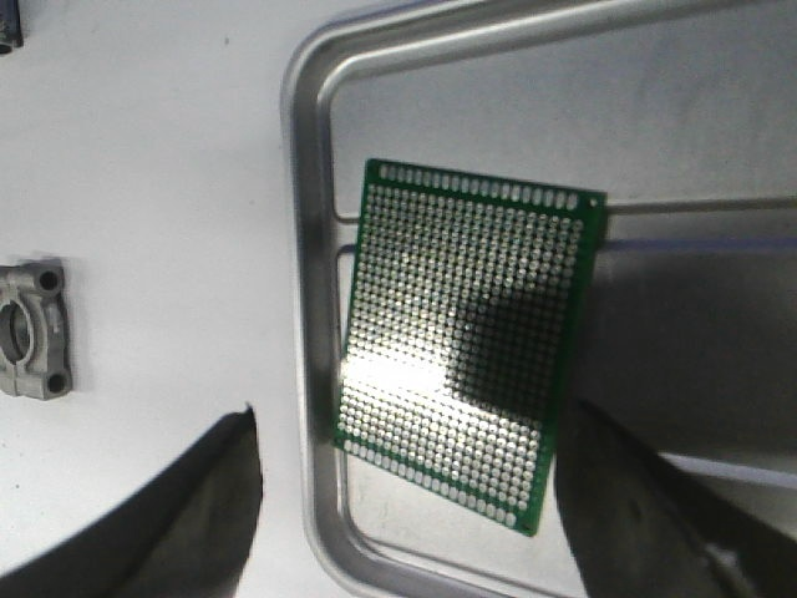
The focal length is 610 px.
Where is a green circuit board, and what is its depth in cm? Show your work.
Pixel: (475, 262)
Edges: (442, 494), (488, 176)
Span in pixels = √((488 − 442)² + (494 − 176)²) = 321 px
Actual span ≈ 7.9 cm
Distance from the camera = focal length × actual span / span in pixels = 610 × 7.9 / 321 = 15.0 cm
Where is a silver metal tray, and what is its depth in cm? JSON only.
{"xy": [660, 105], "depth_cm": 11.9}
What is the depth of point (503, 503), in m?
0.146
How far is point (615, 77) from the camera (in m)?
0.123
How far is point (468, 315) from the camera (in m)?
0.145
